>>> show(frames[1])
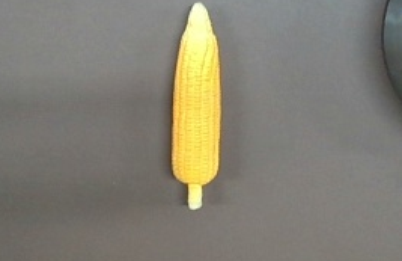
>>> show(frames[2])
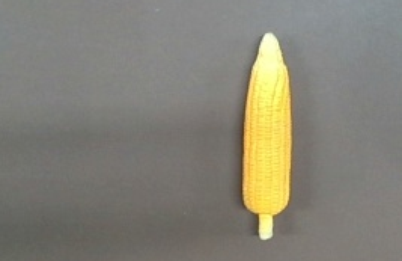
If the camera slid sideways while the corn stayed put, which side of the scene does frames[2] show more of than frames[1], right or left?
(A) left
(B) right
A
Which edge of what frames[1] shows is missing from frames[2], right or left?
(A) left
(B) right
B
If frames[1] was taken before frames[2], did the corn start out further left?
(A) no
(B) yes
B
